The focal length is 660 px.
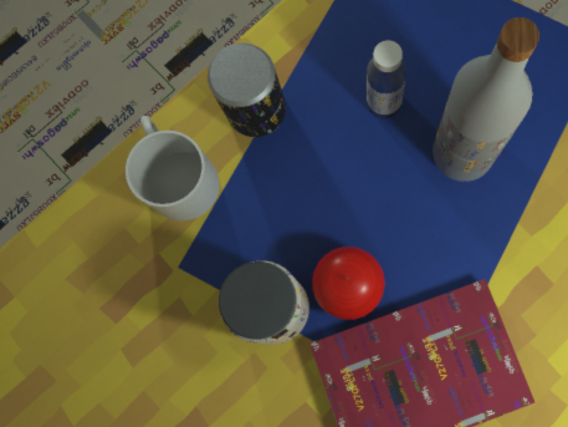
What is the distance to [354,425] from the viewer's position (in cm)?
72.2

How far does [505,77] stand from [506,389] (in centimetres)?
35.6

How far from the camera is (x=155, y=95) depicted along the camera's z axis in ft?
5.983

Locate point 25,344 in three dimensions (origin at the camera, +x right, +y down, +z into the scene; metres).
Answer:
(-0.298, 0.152, 0.808)

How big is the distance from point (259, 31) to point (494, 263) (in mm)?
414

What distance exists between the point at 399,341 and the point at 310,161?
24.3cm

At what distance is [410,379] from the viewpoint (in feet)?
2.377

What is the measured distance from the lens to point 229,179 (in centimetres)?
82.0

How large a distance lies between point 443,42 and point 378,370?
0.414 meters

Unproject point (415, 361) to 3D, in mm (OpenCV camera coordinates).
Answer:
(147, 166, 728)

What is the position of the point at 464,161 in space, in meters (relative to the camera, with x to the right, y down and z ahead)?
(0.198, -0.058, 0.710)

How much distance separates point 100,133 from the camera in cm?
181.8

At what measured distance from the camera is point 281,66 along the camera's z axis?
84.5 cm

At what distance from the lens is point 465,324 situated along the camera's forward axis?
0.730 m

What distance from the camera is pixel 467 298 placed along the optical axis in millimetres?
735

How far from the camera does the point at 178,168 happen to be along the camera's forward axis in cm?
82.7

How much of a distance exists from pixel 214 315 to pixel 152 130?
8.84 inches
